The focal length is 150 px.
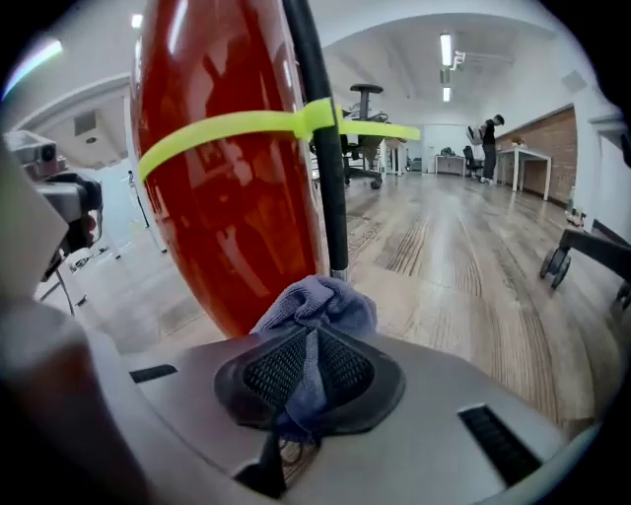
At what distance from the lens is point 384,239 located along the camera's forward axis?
0.327 meters

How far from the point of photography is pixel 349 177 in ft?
3.794

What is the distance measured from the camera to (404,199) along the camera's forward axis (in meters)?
0.621

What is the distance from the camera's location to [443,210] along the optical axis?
1.488 feet

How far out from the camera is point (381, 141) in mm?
980

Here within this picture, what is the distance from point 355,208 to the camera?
56.0cm

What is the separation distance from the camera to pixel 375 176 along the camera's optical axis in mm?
932

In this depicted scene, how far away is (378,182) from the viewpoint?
0.939m

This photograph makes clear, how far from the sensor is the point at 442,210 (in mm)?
456

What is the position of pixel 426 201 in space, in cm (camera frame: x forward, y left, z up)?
(56.9, -52.1, 22.5)
